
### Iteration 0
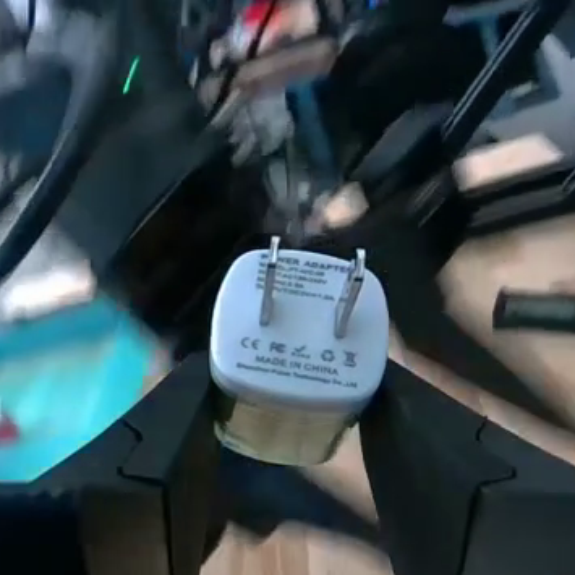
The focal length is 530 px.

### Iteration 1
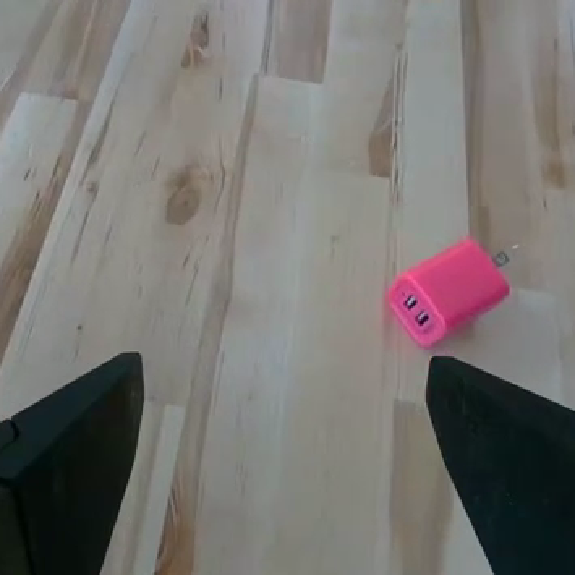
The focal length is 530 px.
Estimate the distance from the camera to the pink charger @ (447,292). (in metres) ~0.232 meters
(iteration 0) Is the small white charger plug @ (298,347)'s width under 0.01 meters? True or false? false
